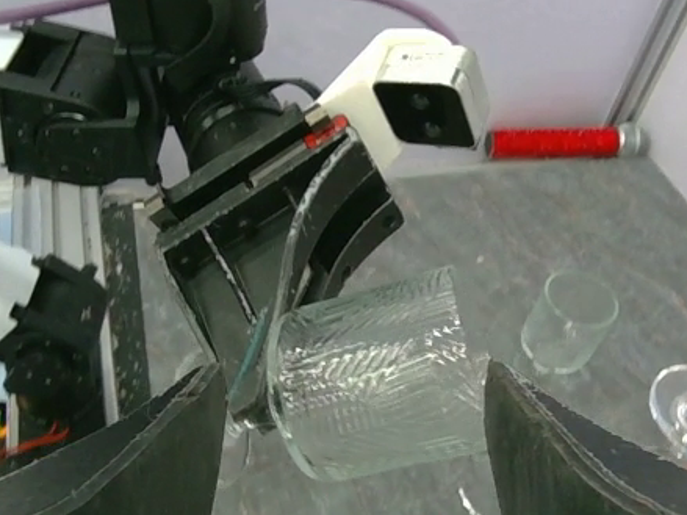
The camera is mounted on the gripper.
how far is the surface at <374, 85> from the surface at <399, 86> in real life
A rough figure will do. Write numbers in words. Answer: One centimetre
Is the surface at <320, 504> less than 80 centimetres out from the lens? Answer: Yes
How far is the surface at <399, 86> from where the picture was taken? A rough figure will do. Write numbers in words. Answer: Twenty-nine centimetres
